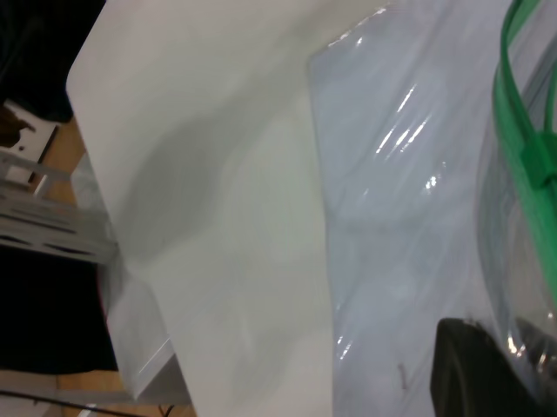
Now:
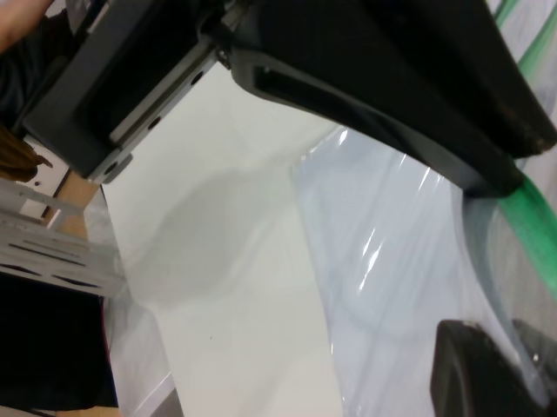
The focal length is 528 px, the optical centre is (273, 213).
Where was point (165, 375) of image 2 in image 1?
[164, 341]
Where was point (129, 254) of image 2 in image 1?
[120, 222]
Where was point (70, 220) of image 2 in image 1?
[58, 186]
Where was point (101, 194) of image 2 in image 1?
[87, 158]
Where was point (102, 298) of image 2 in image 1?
[95, 265]
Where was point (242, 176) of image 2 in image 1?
[237, 137]
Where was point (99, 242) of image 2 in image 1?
[88, 208]
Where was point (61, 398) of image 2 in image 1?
[60, 366]
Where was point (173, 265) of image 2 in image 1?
[168, 233]
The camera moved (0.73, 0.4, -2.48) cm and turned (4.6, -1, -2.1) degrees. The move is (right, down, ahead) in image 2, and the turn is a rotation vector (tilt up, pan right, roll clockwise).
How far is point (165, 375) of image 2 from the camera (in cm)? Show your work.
Match in image 1: (164, 341)
Lens distortion: small
With the camera's turn undone = (164, 341) rotated by (-4.6, 1, 2.1) degrees = (166, 382)
Disparity in y = 382 − 375 = 7 px, too small to triangulate
Depth by eye ≈ 101.8 cm
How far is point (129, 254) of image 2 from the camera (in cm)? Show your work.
Match in image 1: (120, 222)
Lens distortion: small
With the camera's turn undone = (120, 222) rotated by (-4.6, 1, 2.1) degrees = (128, 259)
Disparity in y = 259 − 254 = 5 px, too small to triangulate
Depth by eye ≈ 59.9 cm
